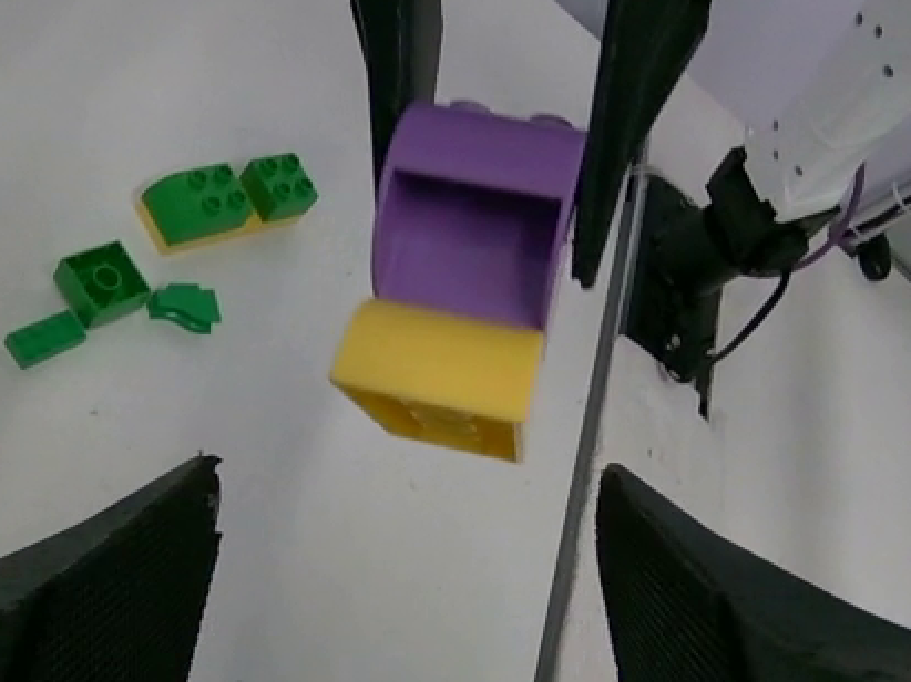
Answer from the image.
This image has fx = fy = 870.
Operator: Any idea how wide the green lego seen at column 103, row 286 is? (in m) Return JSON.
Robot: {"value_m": 0.035}
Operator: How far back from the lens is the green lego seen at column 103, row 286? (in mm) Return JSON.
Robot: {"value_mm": 412}
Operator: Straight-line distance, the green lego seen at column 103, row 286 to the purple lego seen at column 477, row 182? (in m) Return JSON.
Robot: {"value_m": 0.317}
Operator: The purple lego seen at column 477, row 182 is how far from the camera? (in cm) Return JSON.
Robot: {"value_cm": 14.2}
